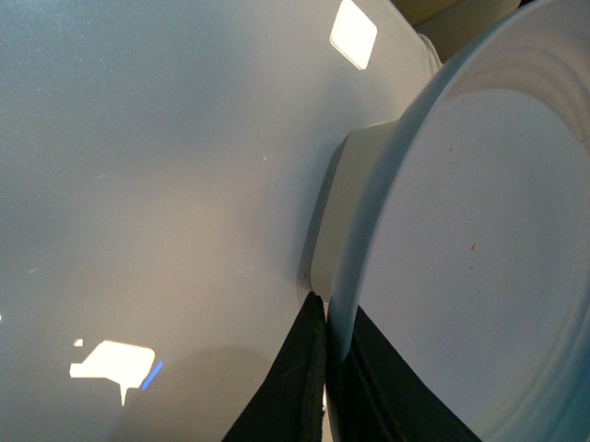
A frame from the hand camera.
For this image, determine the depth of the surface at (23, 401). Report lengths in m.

It's about 0.292 m away.

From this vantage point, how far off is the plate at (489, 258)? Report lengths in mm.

Somewhere near 149 mm.

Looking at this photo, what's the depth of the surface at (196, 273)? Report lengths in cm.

Roughly 37.8 cm from the viewpoint.

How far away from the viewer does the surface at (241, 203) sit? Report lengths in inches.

Close to 16.1 in.

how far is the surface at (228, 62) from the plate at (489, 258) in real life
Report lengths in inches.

My estimate is 14.2 in.

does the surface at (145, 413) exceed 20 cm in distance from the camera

Yes

